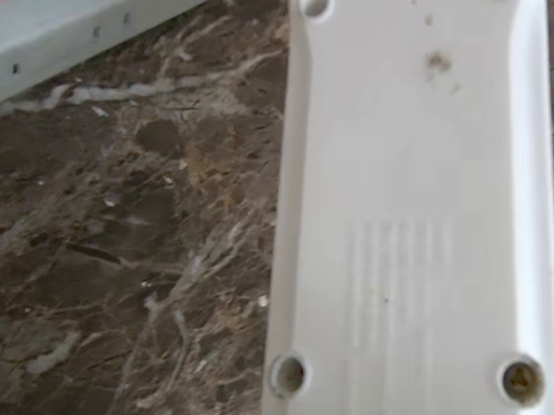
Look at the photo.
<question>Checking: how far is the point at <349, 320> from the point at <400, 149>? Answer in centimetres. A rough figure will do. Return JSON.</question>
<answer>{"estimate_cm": 3}</answer>
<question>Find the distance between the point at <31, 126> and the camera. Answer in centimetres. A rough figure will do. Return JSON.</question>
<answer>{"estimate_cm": 20}</answer>
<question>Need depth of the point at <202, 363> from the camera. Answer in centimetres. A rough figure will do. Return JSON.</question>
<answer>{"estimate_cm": 19}</answer>
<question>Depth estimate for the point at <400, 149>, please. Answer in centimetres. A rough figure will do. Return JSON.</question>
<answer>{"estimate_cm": 9}</answer>
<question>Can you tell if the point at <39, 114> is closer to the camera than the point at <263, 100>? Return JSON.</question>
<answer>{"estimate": true}</answer>
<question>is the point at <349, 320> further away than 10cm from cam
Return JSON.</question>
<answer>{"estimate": false}</answer>
